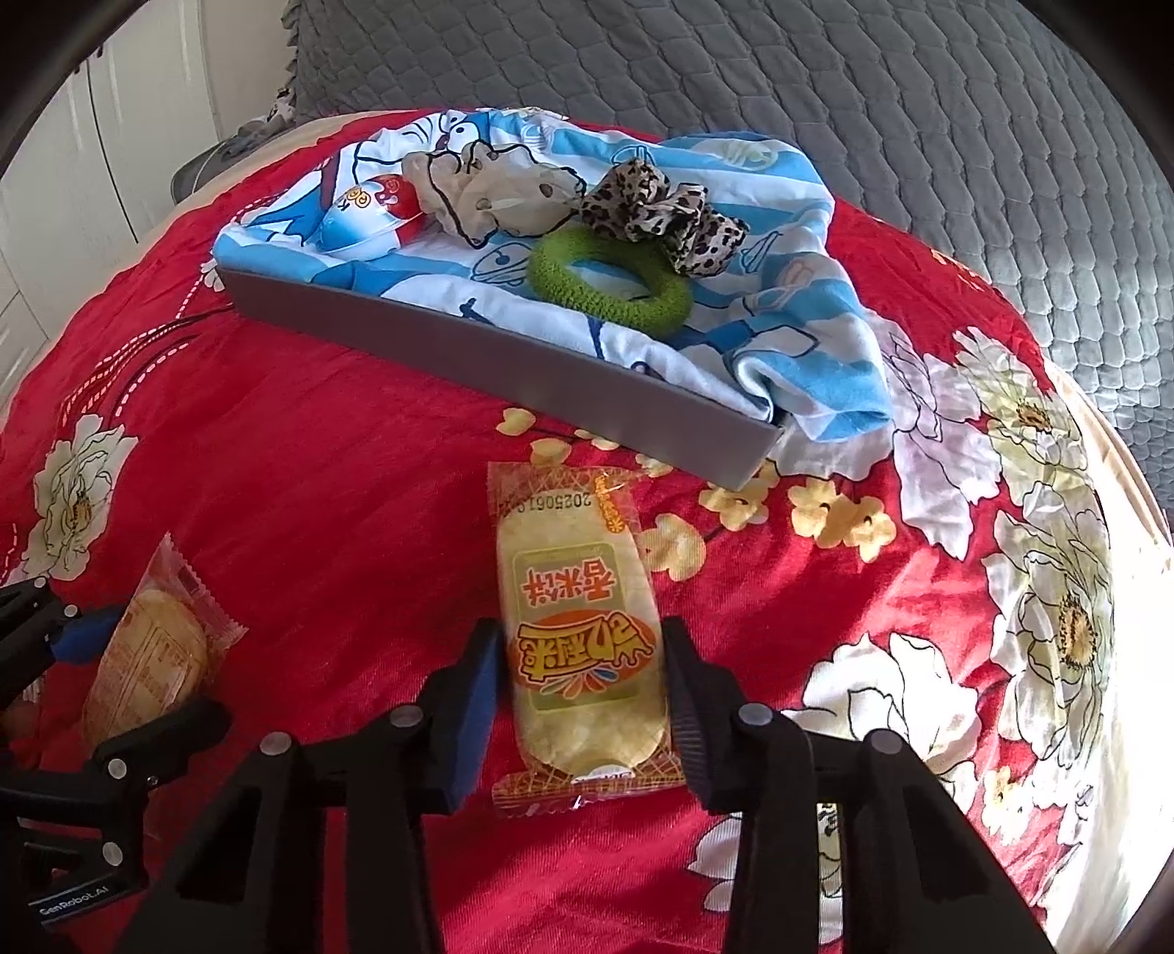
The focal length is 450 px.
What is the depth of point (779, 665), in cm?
11.6
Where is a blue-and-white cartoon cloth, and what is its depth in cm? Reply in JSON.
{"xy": [776, 339], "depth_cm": 13.2}
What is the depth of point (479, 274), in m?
0.200
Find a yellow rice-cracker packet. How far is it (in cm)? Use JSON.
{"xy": [585, 660], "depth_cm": 10.4}
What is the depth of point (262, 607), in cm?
12.0
